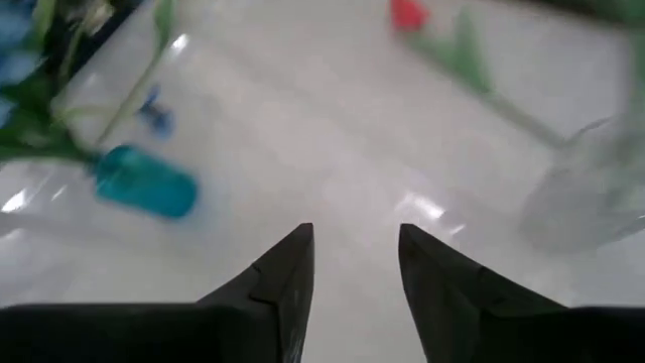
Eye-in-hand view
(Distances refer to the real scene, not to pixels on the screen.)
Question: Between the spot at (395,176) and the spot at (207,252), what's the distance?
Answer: I get 8.7 in.

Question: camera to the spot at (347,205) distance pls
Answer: It's about 12.8 in away.

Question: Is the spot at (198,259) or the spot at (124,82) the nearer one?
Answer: The spot at (198,259).

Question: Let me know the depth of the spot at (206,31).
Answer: Maybe 19.6 in.

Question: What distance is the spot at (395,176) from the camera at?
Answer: Depth: 12.5 in.

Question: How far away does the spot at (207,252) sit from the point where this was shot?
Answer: It's roughly 14.2 in from the lens.

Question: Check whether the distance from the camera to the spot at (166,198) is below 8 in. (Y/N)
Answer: N.

